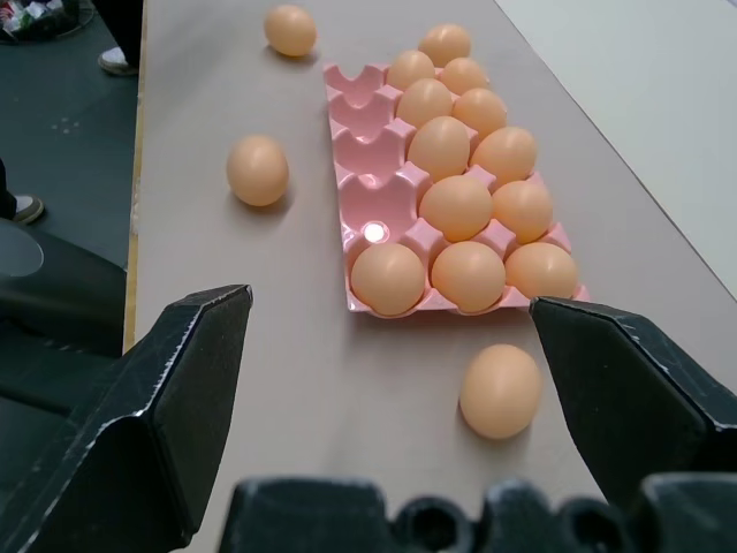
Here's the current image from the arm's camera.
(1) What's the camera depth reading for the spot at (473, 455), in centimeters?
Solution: Estimated at 21.8 cm.
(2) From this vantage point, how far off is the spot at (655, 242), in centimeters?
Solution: The depth is 32.7 cm.
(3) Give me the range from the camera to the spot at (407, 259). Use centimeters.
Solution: About 23.9 cm.
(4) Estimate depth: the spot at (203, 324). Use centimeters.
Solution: Roughly 7.2 cm.
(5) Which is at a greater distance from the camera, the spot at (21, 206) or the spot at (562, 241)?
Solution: The spot at (21, 206) lies farther out.
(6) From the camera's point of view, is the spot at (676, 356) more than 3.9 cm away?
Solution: yes
